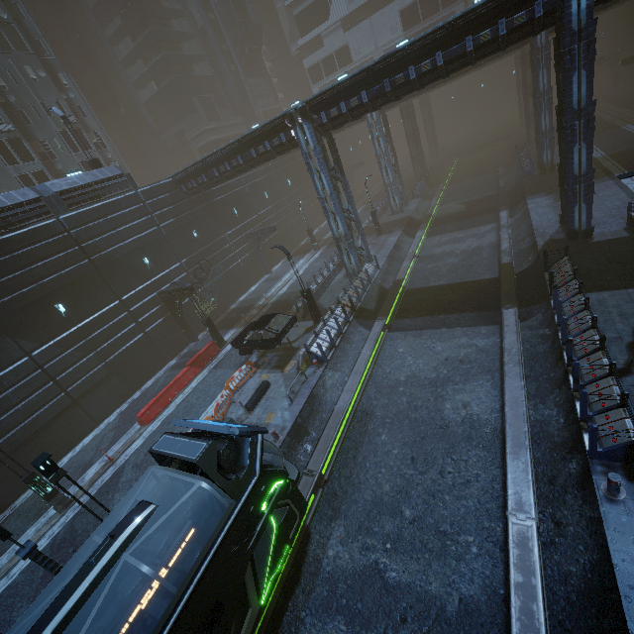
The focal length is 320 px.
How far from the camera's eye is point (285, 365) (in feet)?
59.7

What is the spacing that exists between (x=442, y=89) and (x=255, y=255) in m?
70.6

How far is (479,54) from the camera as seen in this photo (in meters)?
15.3

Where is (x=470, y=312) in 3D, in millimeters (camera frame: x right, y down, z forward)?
(8502, -248, 17609)

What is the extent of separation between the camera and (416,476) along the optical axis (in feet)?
36.1

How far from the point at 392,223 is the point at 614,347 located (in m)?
25.2

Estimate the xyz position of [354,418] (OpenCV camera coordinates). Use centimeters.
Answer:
(168, 459, 1432)

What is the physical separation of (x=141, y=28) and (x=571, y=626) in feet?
221

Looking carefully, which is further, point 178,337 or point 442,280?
point 178,337

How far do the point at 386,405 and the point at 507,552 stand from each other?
6845 mm

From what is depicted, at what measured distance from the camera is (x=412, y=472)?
1121 centimetres

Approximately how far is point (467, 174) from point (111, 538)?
50564 millimetres

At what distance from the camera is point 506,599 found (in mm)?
7664

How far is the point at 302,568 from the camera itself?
32.7 feet

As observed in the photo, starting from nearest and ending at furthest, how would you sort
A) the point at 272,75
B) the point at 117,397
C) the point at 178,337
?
the point at 117,397 → the point at 178,337 → the point at 272,75

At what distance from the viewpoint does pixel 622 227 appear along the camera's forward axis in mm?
17016

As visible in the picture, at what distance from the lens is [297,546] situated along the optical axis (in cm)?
1036

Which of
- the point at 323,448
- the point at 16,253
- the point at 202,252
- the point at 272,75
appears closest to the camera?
the point at 323,448

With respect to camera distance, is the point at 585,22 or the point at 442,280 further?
the point at 442,280

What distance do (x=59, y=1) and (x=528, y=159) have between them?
208 feet

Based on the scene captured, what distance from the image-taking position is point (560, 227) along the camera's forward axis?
19.5 metres

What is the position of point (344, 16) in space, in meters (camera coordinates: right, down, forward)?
(4.03, -44.46, 46.88)
